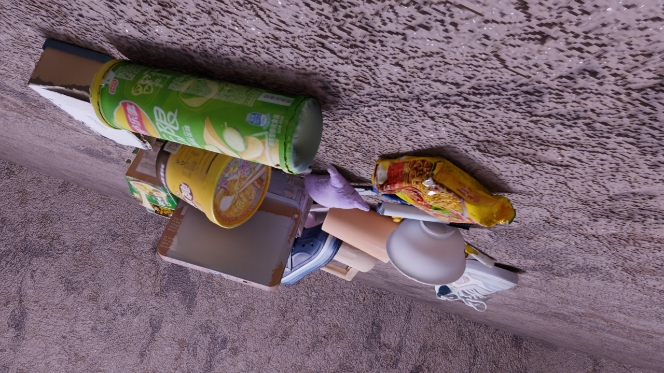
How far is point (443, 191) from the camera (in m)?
0.492
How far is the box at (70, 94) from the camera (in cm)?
56.0
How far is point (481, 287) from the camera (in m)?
0.953
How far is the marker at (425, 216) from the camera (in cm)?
63.5
